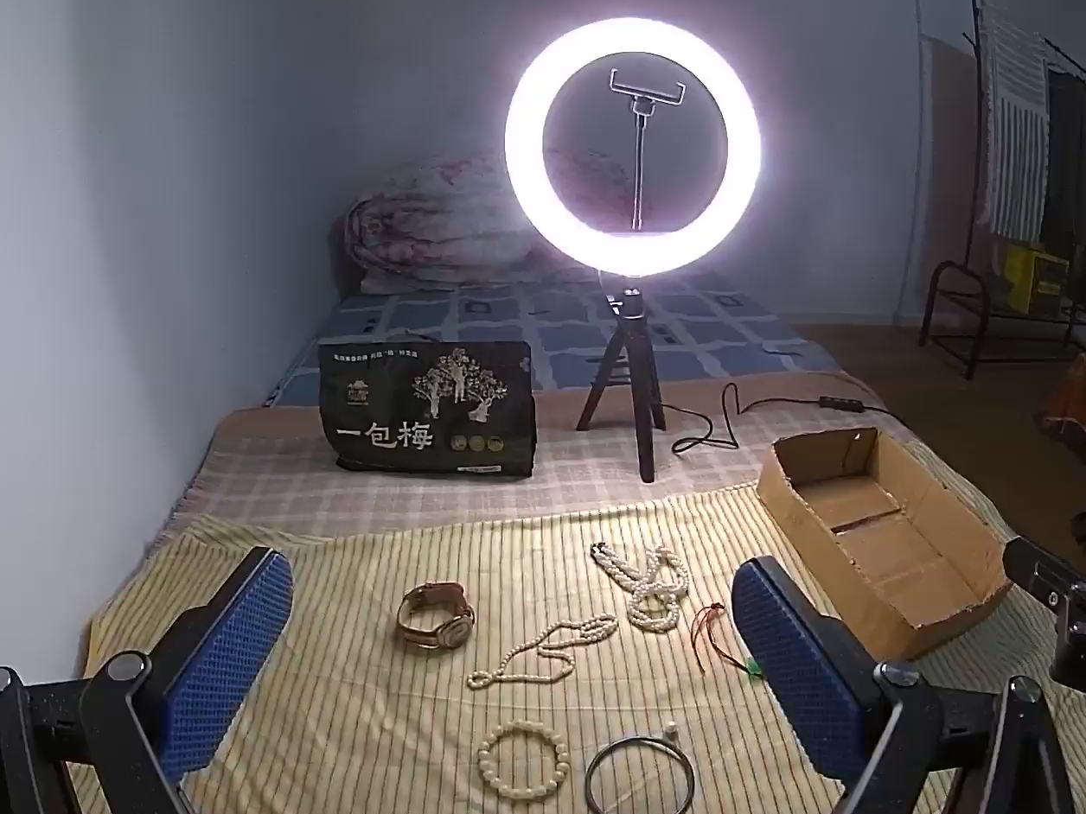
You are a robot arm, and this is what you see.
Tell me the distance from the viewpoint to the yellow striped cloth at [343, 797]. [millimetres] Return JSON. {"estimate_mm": 267}
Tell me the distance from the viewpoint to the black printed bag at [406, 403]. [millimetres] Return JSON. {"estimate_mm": 569}
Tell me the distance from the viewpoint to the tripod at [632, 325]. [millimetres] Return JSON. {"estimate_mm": 554}
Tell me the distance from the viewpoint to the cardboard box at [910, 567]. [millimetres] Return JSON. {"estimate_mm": 388}
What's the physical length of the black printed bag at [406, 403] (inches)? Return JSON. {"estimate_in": 9.4}
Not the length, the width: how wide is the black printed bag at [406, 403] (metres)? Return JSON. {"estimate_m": 0.144}
